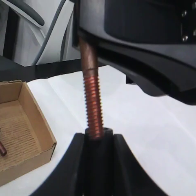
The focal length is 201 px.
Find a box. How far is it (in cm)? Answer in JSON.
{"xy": [27, 118], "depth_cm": 41.3}
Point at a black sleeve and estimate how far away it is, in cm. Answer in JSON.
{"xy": [99, 163], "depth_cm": 9.9}
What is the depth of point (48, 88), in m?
0.512
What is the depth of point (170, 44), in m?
0.110
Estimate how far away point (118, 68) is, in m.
0.131
